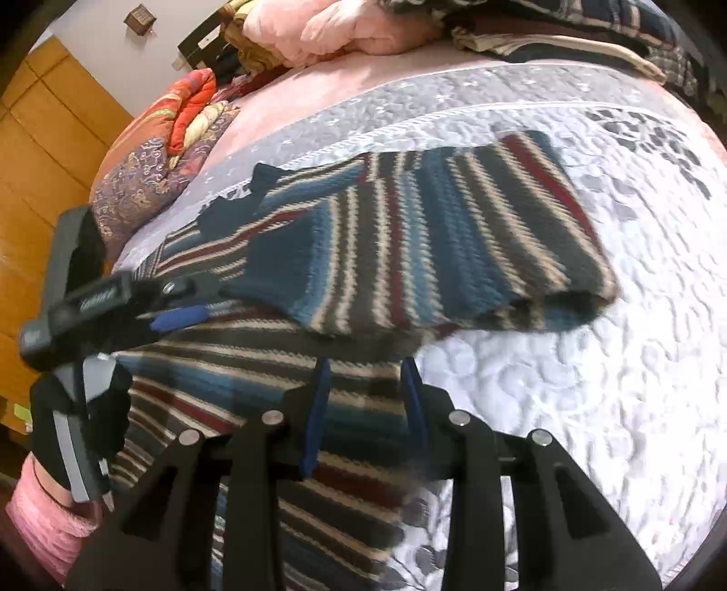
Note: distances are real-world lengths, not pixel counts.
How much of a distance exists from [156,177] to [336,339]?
61.2 centimetres

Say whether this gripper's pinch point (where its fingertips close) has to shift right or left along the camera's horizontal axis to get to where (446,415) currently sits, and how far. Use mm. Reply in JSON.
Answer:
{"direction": "right", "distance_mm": 24}

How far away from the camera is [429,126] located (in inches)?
10.32

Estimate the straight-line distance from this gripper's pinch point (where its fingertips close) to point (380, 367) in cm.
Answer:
2.8

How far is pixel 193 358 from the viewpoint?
0.249 meters

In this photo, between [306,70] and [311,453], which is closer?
[311,453]

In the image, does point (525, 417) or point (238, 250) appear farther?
point (238, 250)

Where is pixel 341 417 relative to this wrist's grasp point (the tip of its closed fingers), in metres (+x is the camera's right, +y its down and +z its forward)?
(-0.015, 0.034, 0.026)

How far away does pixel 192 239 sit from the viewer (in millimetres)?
360

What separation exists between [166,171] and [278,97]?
364mm

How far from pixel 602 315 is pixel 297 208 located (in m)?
0.268

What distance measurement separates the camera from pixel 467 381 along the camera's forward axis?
0.148 m

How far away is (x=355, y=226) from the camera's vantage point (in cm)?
19.7

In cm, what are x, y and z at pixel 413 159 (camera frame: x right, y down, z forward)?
(4.5, -12.8, 23.1)

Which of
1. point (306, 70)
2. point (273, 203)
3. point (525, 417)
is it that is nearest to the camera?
point (525, 417)

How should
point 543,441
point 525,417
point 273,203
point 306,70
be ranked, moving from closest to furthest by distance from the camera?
point 543,441, point 525,417, point 273,203, point 306,70

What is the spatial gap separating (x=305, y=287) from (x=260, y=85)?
3.886 feet

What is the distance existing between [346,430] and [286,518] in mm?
85

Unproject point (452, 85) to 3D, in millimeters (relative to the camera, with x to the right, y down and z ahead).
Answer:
(121, -293, 285)

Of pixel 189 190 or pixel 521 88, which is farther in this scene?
pixel 189 190

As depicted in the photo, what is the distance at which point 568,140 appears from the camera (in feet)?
0.594

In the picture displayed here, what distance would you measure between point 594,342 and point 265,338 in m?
0.233

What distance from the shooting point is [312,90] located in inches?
19.90

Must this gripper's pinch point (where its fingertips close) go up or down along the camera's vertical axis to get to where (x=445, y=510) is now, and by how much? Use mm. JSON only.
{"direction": "down", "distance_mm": 83}

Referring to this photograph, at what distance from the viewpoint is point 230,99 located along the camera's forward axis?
0.936 m

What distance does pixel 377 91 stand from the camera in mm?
349

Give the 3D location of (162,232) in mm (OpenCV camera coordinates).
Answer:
(-447, -147, 488)
